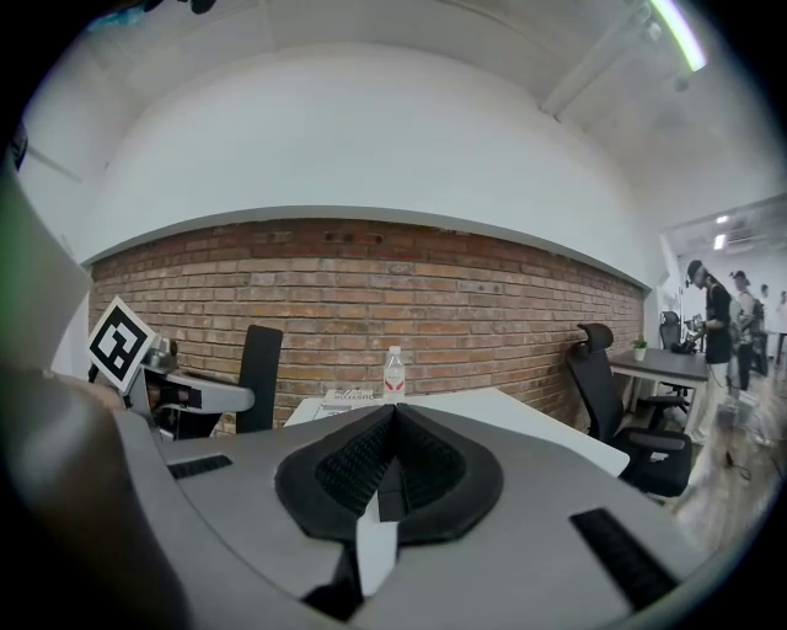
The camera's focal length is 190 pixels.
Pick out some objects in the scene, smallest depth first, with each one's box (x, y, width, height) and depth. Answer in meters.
black office chair: [178, 325, 105, 114]; 0.207 m
clear plastic bottle: [384, 346, 22, 56]; 0.522 m
white book: [314, 389, 60, 31]; 0.568 m

